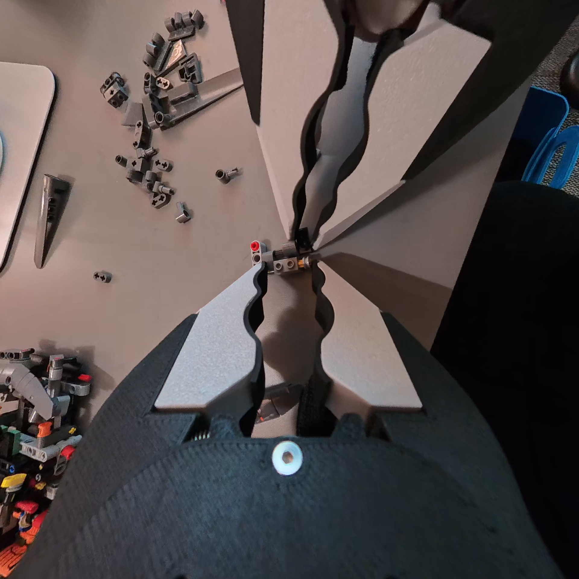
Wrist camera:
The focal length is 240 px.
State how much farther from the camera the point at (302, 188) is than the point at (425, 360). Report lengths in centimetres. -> 4.6
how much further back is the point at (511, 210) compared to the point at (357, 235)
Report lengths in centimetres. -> 6.2
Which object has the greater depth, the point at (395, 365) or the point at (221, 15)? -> point at (221, 15)
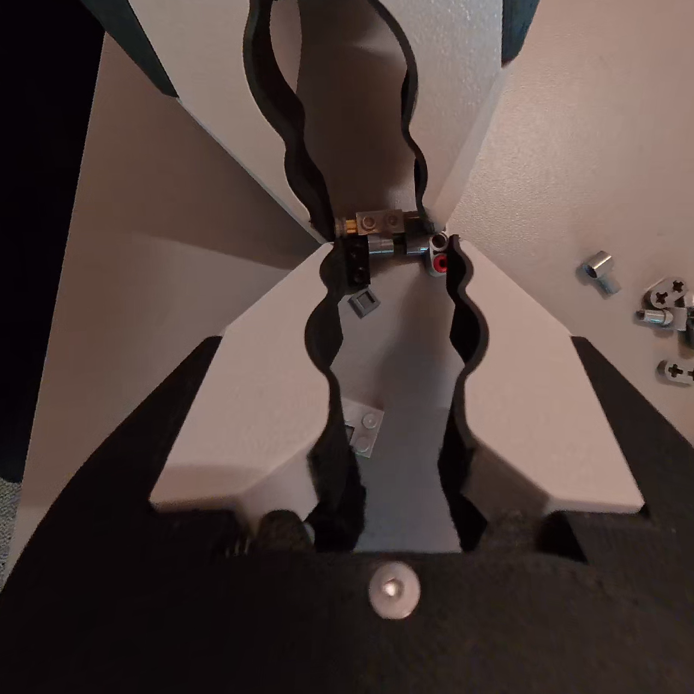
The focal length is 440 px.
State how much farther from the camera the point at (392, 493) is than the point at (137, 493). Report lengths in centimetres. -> 9.0
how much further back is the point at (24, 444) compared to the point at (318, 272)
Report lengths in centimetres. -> 23.8
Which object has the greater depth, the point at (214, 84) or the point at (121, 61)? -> point at (121, 61)
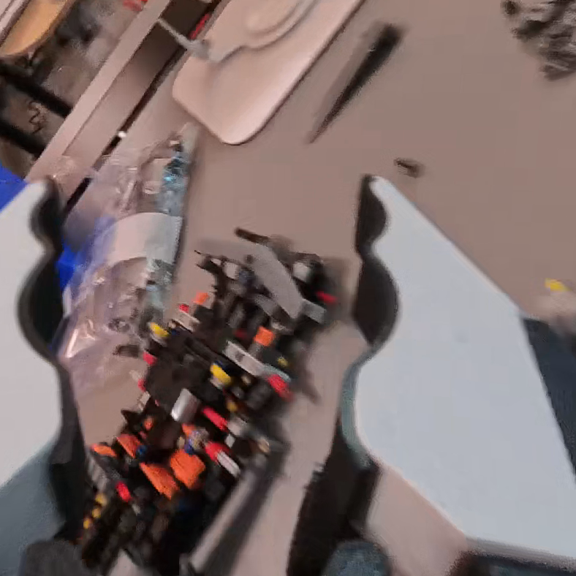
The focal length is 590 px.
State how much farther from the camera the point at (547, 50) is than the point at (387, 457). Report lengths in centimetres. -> 22.2
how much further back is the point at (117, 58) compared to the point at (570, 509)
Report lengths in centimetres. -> 60.2
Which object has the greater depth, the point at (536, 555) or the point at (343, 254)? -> point at (343, 254)
